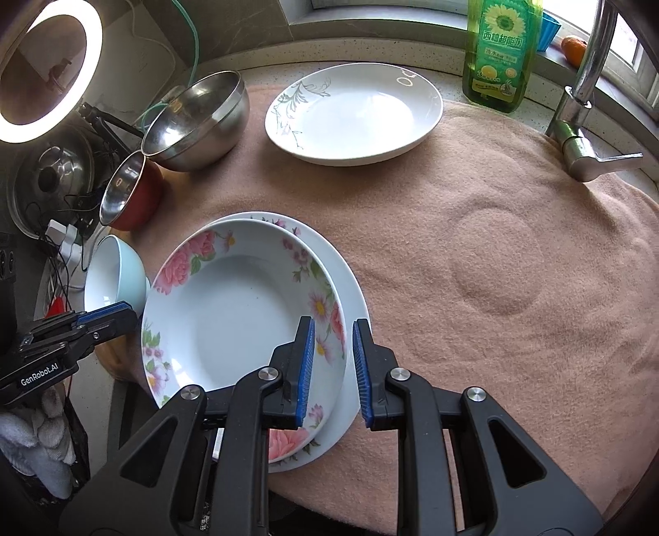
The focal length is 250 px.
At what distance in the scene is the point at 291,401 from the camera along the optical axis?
0.067m

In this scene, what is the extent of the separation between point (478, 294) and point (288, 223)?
0.149 metres

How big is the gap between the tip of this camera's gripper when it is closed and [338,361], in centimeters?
2.0

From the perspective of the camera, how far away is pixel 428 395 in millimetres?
65

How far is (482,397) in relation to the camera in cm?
6.0

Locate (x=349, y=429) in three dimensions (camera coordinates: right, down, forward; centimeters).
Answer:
(1.3, 11.9, 15.0)

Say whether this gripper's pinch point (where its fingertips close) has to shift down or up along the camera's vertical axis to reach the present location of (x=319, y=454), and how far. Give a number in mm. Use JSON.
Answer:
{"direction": "down", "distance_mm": 87}

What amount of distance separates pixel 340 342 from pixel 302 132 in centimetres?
21.2

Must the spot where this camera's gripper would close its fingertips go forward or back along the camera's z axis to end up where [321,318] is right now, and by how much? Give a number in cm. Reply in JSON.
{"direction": "forward", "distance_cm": 2.3}

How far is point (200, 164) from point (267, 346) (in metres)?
0.203

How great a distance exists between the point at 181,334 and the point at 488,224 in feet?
0.888

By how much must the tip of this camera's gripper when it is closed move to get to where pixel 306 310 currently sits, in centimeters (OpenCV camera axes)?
(-1.8, -0.3, 3.6)

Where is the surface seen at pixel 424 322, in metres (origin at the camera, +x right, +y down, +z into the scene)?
(0.065, 0.043, 0.164)

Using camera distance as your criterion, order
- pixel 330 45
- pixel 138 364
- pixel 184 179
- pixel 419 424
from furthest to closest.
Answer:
pixel 330 45
pixel 184 179
pixel 138 364
pixel 419 424

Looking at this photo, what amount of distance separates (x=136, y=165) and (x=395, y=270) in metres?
0.352

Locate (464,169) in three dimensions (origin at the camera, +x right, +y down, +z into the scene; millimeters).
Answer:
(118, -80, 193)

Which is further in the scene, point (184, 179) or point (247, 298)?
point (184, 179)

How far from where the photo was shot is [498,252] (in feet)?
0.539

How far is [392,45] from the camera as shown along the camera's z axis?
0.940 feet

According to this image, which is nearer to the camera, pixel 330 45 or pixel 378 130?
pixel 378 130

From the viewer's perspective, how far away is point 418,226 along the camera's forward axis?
0.183 meters

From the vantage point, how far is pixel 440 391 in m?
0.072

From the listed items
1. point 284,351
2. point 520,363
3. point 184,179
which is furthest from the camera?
point 184,179

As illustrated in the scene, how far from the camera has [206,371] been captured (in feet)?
0.577

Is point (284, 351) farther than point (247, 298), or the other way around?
point (247, 298)

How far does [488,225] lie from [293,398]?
185 millimetres

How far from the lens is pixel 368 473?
0.443 ft
